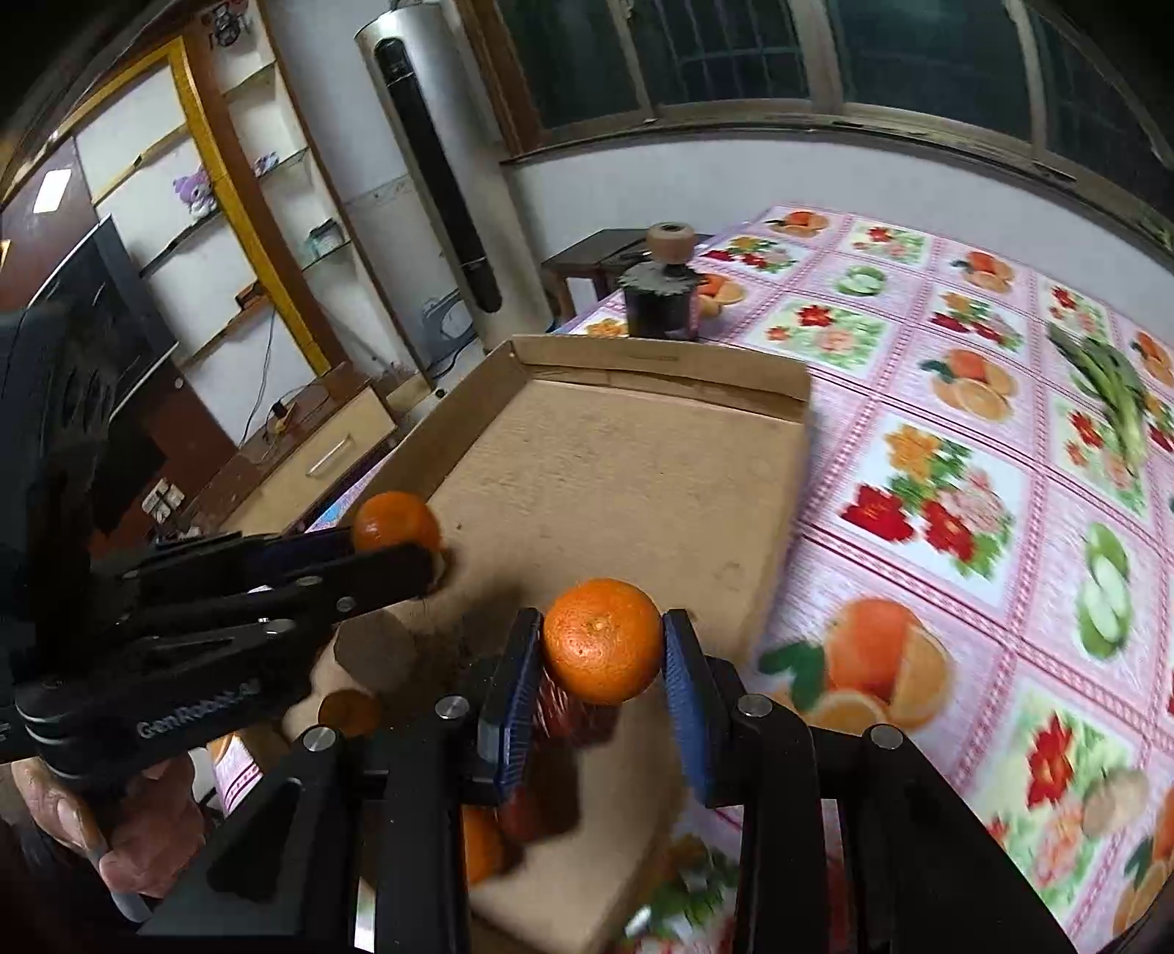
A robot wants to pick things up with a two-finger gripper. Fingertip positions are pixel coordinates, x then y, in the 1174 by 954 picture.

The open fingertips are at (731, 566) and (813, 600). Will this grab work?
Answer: Yes

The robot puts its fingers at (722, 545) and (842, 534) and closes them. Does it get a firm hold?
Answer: Yes

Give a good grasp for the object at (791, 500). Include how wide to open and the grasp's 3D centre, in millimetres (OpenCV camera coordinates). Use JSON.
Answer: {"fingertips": [[756, 532], [813, 546]], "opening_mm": 27, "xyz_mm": [82, 15, 187]}

